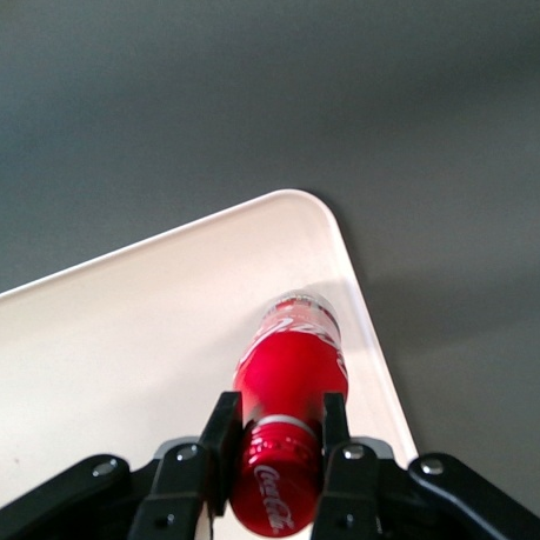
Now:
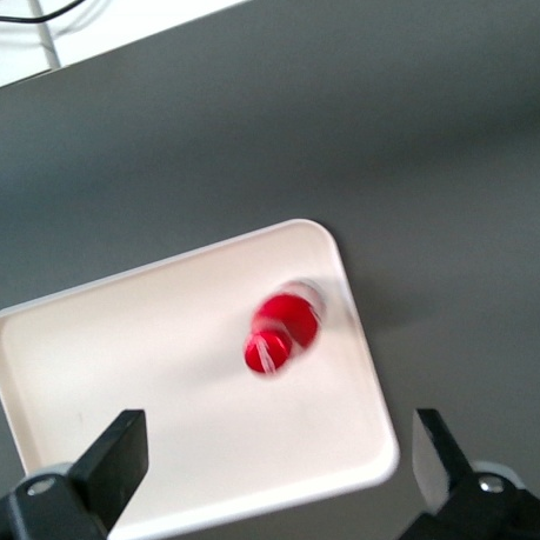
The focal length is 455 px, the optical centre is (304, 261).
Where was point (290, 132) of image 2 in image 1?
[266, 67]
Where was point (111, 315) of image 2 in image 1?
[43, 332]
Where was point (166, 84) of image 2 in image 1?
[88, 7]
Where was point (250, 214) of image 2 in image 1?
[217, 187]
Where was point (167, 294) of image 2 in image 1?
[115, 301]
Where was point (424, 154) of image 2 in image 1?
[457, 88]
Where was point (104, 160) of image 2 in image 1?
[12, 122]
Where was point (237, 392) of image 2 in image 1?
hidden
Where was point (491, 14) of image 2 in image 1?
out of view
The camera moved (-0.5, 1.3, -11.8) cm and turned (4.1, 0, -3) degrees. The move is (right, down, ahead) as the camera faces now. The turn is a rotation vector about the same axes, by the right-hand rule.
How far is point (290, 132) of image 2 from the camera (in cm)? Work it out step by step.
Match in image 1: (266, 67)
Lens distortion: small
Without the rotation = (266, 67) rotated by (-4.1, 0, 3) degrees = (276, 103)
Parallax in y = 103 - 132 = -29 px
Pixels from centre = 103 - 261 = -158 px
Depth = (focal length * move down - pixels from centre * move ahead) / parallax = (455 * 1.3 - (-158) * (-11.8)) / (-29) = (591.5 - 1864.4) / (-29) = -1272.9 / (-29) = 43.9 cm
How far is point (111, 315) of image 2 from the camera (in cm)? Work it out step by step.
Match in image 1: (43, 332)
Lens distortion: small
Without the rotation = (43, 332) rotated by (-4.1, 0, 3) degrees = (35, 352)
Parallax in x = 35 - 111 = -76 px
Pixels from centre = 35 - 304 = -269 px
Depth = (focal length * move right - pixels from centre * move ahead) / parallax = (455 * (-0.5) - (-269) * (-11.8)) / (-76) = (-227.5 - 3174.2) / (-76) = -3401.7 / (-76) = 44.8 cm
